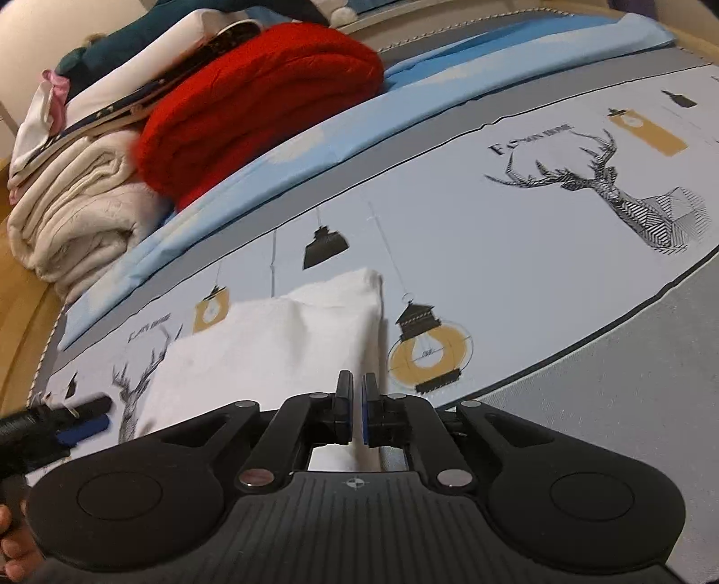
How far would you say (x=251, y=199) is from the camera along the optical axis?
527mm

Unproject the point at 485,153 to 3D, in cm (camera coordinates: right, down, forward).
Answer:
(15.3, -17.7, 35.5)

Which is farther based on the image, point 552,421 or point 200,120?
point 200,120

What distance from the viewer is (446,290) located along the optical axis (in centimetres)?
26.6

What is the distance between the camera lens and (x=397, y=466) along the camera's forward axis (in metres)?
0.173

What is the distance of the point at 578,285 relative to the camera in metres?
0.213

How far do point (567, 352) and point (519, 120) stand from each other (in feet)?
1.118

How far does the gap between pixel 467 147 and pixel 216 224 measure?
1.393 ft

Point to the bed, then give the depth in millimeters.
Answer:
[517,252], 256 millimeters

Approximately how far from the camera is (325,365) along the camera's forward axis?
21.2 cm

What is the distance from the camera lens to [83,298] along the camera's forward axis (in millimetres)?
706

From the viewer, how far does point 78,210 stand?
607 millimetres

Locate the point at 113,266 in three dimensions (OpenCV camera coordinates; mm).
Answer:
(-614, -90, 684)

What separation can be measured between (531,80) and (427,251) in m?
0.431

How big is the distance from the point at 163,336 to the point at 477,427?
0.465 metres

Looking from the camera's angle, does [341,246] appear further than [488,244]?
Yes

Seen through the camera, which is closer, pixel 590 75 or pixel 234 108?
pixel 590 75

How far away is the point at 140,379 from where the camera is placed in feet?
1.277
